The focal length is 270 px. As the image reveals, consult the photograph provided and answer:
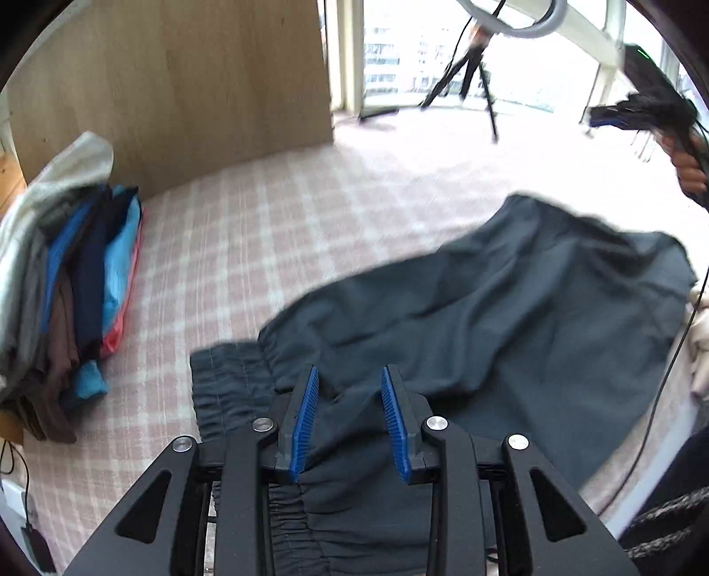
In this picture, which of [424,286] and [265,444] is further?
[424,286]

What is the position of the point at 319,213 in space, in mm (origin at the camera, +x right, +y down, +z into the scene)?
(-33, -88, 271)

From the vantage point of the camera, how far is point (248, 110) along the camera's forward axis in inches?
11.13

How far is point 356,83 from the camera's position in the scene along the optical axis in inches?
15.17

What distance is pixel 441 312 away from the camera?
8.14 inches

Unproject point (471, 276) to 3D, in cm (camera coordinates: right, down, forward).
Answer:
(10.5, -1.9, 22.4)

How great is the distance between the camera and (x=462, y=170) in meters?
0.326

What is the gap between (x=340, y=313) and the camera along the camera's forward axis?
20.6 cm

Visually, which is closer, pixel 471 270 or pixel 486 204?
pixel 471 270

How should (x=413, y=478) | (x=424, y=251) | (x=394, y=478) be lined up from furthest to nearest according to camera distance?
(x=424, y=251) > (x=394, y=478) > (x=413, y=478)

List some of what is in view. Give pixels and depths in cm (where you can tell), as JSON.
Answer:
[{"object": "trousers", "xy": [488, 319], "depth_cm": 19.8}, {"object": "wooden panel", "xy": [177, 80]}]

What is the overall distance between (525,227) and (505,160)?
0.192 meters

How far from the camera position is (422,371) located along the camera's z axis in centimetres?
18.2

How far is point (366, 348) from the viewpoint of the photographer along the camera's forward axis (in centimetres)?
19.3

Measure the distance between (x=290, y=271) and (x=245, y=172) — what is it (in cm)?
19.6

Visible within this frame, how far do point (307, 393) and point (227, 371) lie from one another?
11.5 centimetres

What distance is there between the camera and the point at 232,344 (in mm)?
193

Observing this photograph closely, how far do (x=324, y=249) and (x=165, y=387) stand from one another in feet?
0.611
